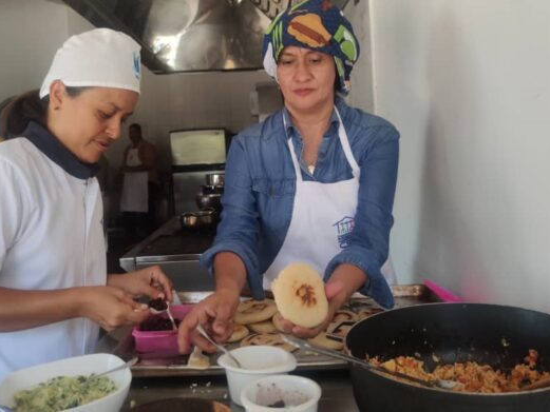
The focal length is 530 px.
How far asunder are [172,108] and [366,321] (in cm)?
741

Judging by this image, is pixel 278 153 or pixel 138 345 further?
pixel 278 153

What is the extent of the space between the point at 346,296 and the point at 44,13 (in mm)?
6539

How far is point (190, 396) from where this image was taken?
109 cm

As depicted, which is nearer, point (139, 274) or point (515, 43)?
point (515, 43)

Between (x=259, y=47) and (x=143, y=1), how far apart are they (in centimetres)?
133

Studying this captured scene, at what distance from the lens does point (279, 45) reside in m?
1.60

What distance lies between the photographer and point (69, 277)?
1.33 m

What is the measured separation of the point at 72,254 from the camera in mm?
1334

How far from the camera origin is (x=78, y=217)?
138 centimetres

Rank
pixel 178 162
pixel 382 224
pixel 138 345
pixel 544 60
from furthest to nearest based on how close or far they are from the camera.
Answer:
pixel 178 162 → pixel 382 224 → pixel 138 345 → pixel 544 60

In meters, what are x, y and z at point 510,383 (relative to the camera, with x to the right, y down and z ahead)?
(0.43, 0.32, 1.00)

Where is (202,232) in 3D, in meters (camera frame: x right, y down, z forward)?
(-0.45, 0.16, 3.29)

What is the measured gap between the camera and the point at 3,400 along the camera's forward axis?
86 centimetres

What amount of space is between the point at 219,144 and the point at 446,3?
5.27 metres

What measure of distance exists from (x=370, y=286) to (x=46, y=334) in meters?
0.82

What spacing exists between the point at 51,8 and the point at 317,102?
6007 mm

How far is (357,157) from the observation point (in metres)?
1.67

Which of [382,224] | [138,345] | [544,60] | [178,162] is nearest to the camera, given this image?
[544,60]

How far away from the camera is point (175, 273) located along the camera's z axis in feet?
8.58

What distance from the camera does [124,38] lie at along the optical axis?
1.38 metres

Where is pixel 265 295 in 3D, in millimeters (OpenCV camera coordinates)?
(-31, 285, 1692)

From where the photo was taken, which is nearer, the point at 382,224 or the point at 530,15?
the point at 530,15
